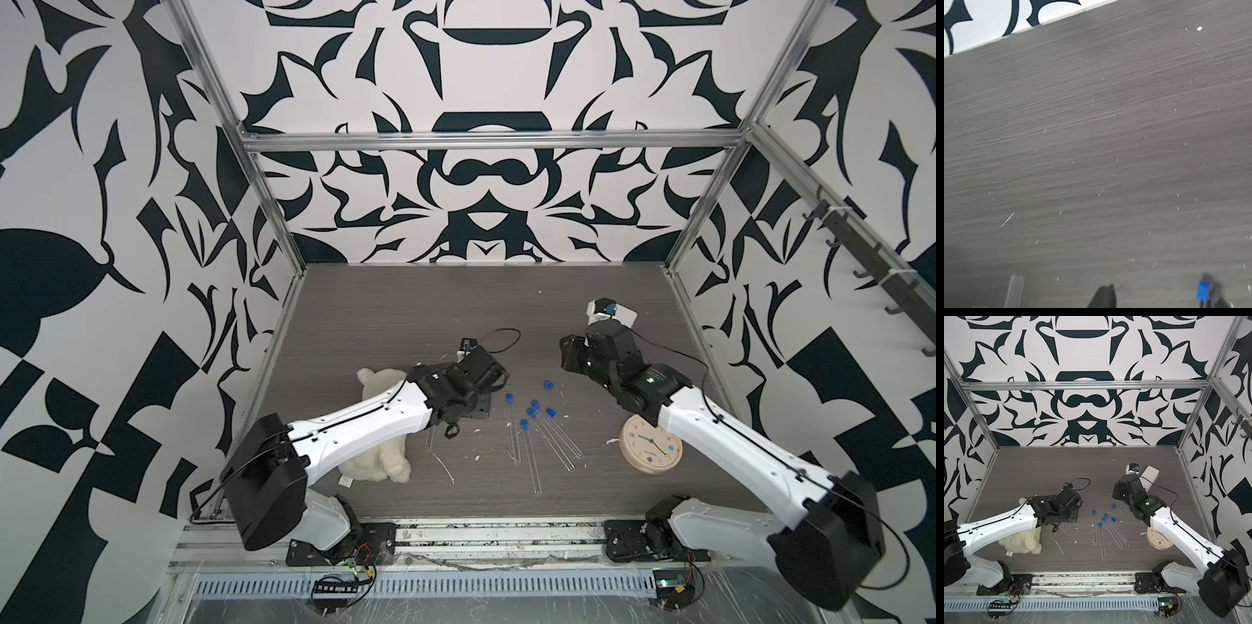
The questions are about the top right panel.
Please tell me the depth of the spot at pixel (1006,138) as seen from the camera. 48.2 cm
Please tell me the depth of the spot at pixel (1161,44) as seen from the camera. 39.0 cm
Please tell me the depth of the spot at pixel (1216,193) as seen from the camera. 27.2 cm
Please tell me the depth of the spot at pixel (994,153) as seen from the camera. 48.1 cm
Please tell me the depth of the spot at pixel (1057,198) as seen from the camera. 38.2 cm
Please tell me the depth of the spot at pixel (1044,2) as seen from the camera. 53.8 cm
